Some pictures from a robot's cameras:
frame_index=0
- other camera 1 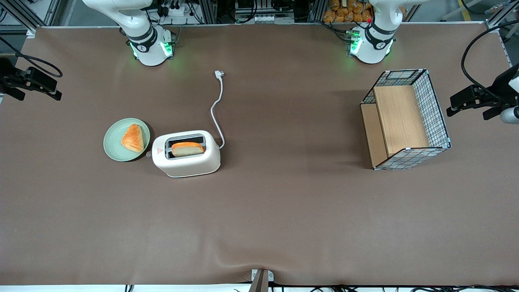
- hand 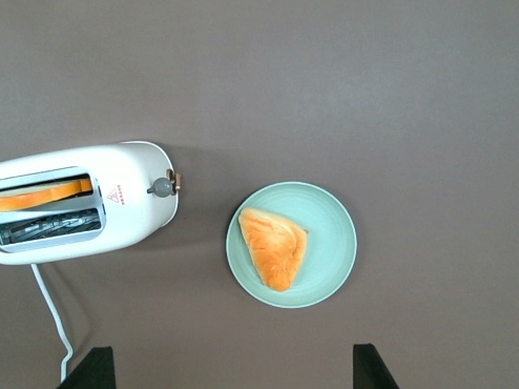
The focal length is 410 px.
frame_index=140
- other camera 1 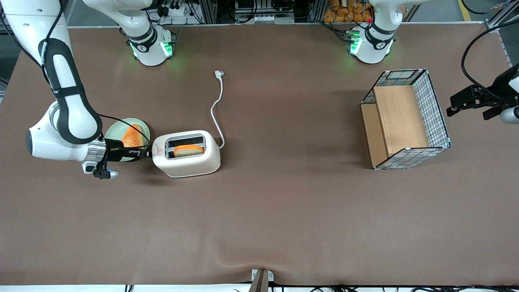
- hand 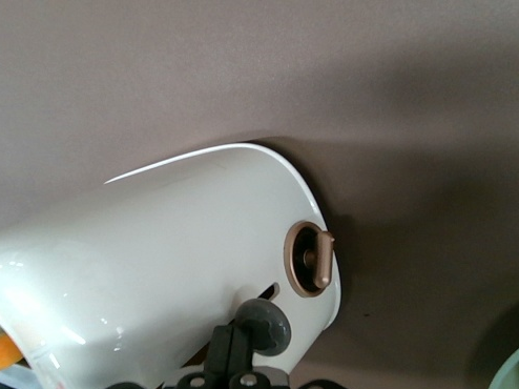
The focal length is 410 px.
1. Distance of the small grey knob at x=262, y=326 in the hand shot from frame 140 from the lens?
around 0.152 m
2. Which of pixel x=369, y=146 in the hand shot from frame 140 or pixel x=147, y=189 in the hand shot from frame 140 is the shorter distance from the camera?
pixel x=147, y=189 in the hand shot from frame 140
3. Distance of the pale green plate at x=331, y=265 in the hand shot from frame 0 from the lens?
around 0.636 m
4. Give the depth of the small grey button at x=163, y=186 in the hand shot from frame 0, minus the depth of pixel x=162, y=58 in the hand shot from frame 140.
0.215 m
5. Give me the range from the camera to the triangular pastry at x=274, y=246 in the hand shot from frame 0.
around 0.594 m
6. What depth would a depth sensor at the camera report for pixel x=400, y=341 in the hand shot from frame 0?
around 0.660 m
